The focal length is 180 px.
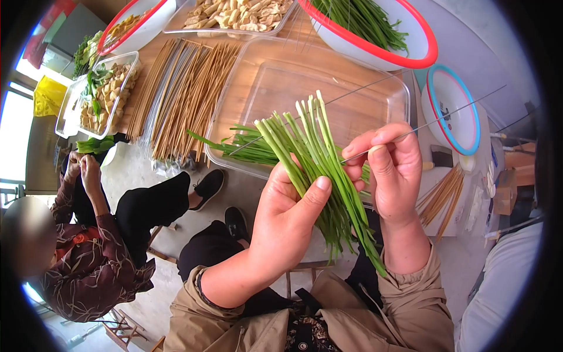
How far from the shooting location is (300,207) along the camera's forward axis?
162mm

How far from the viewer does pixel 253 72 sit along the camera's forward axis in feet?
1.165

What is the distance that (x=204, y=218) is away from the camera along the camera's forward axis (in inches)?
31.83

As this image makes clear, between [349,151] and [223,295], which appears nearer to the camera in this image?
[349,151]

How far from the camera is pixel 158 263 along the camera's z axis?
81.3cm

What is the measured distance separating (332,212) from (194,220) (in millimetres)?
800

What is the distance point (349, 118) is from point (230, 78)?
0.247 meters

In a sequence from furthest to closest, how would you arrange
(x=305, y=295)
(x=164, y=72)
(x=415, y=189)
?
1. (x=164, y=72)
2. (x=305, y=295)
3. (x=415, y=189)

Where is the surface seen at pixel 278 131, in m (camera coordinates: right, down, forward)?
(0.004, -0.032, 0.152)

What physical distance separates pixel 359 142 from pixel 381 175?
0.125ft

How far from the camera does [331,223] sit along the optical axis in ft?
0.659

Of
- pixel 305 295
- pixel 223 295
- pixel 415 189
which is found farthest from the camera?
pixel 305 295

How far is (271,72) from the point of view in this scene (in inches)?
13.79

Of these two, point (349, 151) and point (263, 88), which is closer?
point (349, 151)

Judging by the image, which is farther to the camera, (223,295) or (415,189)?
(223,295)

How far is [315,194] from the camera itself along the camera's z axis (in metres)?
0.164

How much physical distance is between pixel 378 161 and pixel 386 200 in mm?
45

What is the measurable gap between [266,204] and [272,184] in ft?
0.068

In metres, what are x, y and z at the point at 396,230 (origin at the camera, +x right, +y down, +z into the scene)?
(0.158, 0.080, 0.183)

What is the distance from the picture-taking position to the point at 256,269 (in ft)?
0.552

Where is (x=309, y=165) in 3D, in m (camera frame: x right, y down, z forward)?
(0.033, -0.004, 0.166)

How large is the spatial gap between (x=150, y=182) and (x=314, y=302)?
3.255 ft

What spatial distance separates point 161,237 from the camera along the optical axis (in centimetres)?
80.3
